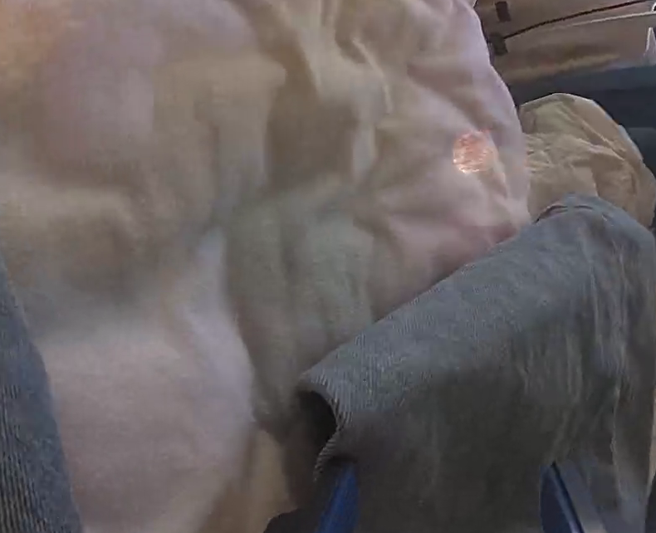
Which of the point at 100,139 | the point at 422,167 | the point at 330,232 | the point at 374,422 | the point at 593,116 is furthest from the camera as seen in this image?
the point at 593,116

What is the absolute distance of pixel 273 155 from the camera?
0.446 feet

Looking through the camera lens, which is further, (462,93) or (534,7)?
(534,7)

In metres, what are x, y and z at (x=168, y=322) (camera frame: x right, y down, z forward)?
(-0.035, 0.011, 0.107)

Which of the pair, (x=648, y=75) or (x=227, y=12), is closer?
(x=227, y=12)

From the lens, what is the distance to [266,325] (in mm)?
132

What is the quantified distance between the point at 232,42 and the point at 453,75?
4.97 inches

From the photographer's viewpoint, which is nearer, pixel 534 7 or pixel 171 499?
pixel 171 499

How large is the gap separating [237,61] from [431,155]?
96mm

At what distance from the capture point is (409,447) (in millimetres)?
120

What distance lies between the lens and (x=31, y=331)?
3.15 inches

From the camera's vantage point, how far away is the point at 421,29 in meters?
0.20

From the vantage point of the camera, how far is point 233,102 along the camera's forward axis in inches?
4.85

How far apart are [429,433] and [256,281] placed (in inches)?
2.34

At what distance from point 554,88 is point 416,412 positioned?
3.706 ft

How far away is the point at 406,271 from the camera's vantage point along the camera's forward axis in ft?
0.58

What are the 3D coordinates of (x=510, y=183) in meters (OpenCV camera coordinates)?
(0.091, -0.045, 0.248)

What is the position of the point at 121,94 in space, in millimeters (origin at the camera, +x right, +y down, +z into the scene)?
(-44, -36, 96)

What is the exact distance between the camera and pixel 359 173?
16.5cm

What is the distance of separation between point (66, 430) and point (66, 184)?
0.04m

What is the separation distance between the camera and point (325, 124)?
5.95 inches

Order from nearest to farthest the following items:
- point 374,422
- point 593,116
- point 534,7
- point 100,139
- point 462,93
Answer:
point 100,139 < point 374,422 < point 462,93 < point 593,116 < point 534,7

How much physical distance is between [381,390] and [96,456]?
67 mm
